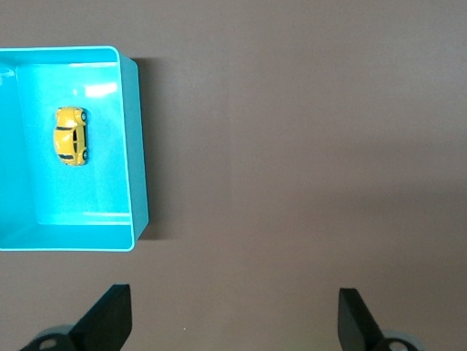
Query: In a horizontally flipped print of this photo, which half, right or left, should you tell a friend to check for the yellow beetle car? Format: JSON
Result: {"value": "right"}
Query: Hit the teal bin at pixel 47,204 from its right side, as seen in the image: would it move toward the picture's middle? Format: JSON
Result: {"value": "no"}
